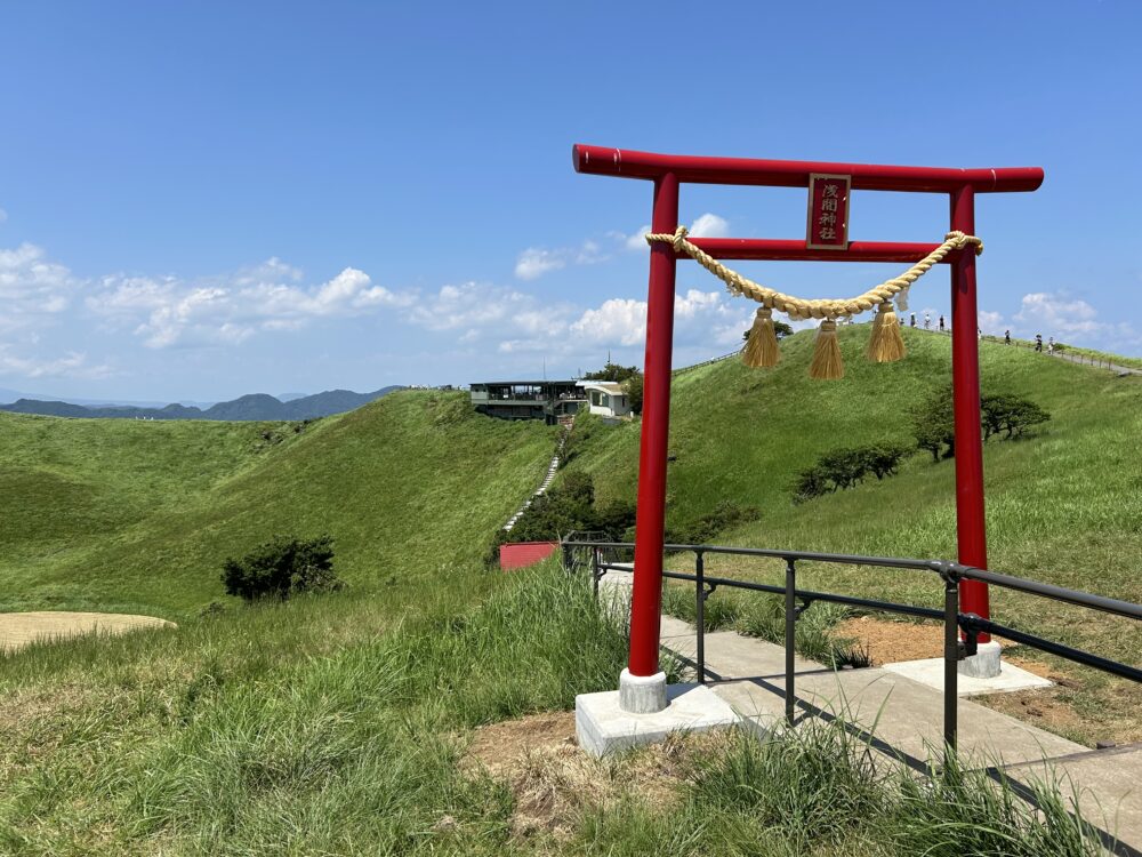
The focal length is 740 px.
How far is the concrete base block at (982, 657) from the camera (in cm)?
535.5
